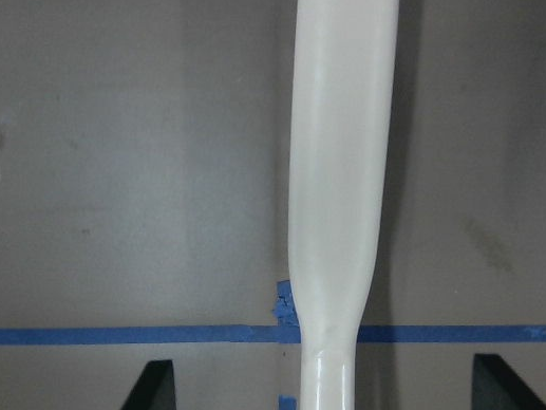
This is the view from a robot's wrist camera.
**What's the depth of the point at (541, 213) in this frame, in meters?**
Maybe 0.258 m.

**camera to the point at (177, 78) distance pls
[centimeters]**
25.3 cm.

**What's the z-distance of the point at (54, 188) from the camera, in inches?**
The point at (54, 188) sits about 10.6 in away.

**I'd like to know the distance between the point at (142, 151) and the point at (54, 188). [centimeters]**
It's about 5.3 cm.

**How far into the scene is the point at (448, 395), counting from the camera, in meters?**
Depth: 0.281 m.

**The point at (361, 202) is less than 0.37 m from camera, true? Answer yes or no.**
yes

